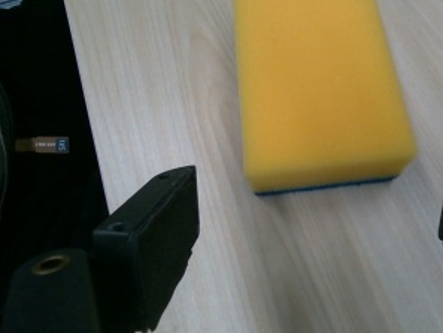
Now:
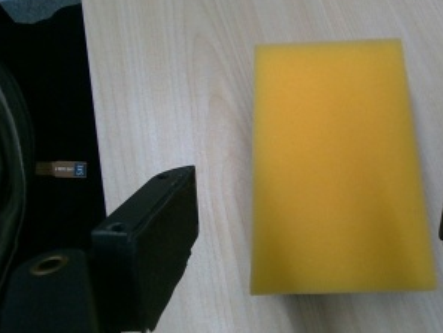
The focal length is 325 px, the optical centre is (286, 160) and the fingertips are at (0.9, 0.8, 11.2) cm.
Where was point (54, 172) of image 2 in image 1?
[35, 148]
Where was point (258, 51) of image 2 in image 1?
out of view
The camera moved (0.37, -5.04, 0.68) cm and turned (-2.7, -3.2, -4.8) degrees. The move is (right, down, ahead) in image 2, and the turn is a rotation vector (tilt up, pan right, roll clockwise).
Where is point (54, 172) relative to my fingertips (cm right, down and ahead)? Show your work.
Same point in image 1: (35, 148)
Lens distortion: small
With the camera's turn undone = (35, 148) rotated by (2.7, 3.2, 4.8) degrees = (64, 114)
Disparity in y = 114 - 172 = -58 px
Pixels from centre = 114 - 160 = -46 px
Depth = (focal length * move down - pixels from centre * move ahead) / disparity = (325 * (-5.04) - (-46) * 0.68) / (-58) = (-1638 - (-31.28)) / (-58) = -1606.72 / (-58) = 27.7 cm
Right of the camera: about -20.0 cm
Down from the camera: about 1.0 cm
From the fingertips = (right, down, depth) - fingertips = (-20.0, 1.0, 27.7) - (0.9, 0.8, 11.2) = (-20.9, 0.2, 16.5) cm
Between the fingers? no
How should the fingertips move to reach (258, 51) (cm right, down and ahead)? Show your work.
Same point in image 1: out of view, so can't triangulate
Estimated depth: about 15.0 cm
Right of the camera = (x - centre x) * depth / focal length = (258 - 286) * 15.0 / 325 = -1.3 cm
Down from the camera = (y - centre y) * depth / focal length = (51 - 160) * 15.0 / 325 = -5.0 cm
From the fingertips = (right, down, depth) - fingertips = (-1.3, -5.0, 15.0) - (0.9, 0.8, 11.2) = (-2.2, -5.8, 3.8) cm
Between the fingers? no
